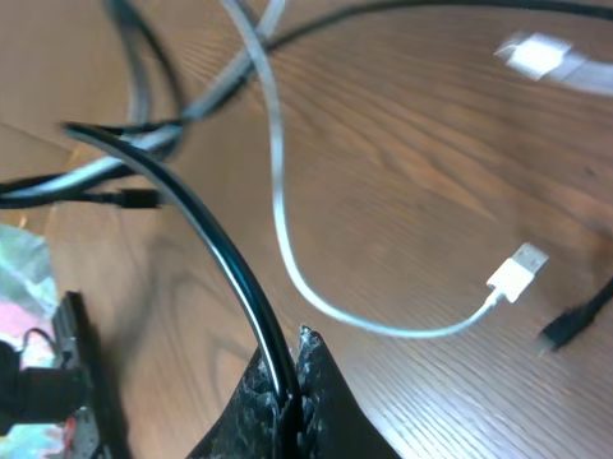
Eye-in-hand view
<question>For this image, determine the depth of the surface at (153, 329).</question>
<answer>47.1 cm</answer>
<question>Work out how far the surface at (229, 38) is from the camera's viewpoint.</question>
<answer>56.2 cm</answer>
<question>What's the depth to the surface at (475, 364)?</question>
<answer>23.8 cm</answer>
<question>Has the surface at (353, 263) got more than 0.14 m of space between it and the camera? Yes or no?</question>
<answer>yes</answer>
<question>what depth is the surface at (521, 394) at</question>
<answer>22.0 cm</answer>
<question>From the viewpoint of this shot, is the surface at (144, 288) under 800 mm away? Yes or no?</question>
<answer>yes</answer>
